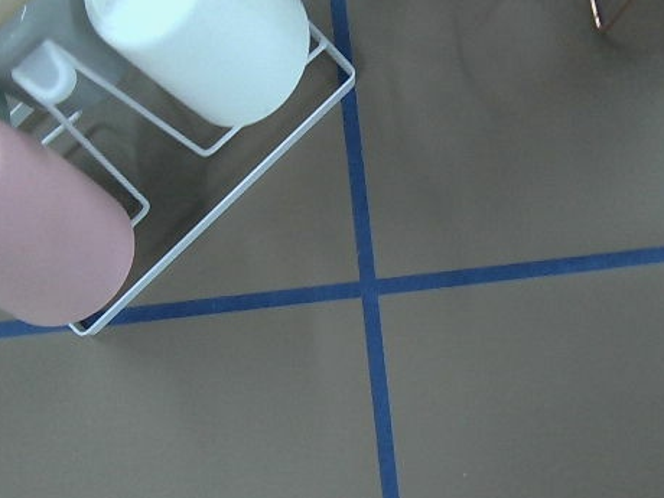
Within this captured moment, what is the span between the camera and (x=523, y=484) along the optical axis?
386 millimetres

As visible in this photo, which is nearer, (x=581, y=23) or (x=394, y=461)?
(x=394, y=461)

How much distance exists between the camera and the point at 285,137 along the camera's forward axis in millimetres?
417

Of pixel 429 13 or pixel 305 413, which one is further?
pixel 429 13

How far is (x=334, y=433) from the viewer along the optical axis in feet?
1.296

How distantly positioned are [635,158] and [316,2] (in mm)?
220

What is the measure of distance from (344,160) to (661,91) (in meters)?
0.201

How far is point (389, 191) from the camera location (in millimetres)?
411

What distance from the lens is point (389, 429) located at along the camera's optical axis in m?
0.394

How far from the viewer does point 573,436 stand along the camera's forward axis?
1.274ft

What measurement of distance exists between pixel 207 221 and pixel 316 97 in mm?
102

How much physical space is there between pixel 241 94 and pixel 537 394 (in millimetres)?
241

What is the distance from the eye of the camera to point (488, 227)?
405 millimetres

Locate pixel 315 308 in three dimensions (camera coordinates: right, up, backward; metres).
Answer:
(-0.010, -0.036, -0.404)

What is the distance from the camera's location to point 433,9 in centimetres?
42.3

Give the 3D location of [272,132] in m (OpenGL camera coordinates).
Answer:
(-0.037, 0.072, -0.418)

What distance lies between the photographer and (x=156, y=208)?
0.416 m

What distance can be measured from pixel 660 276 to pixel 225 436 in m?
0.278

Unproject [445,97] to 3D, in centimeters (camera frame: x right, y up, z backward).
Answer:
(7.0, 9.4, -41.6)

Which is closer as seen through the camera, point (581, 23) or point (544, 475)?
point (544, 475)

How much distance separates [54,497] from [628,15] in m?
0.456
